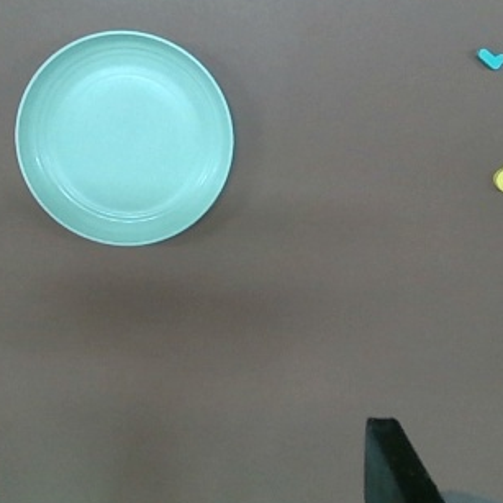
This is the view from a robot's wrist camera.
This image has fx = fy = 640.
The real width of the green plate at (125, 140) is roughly 0.20 m.
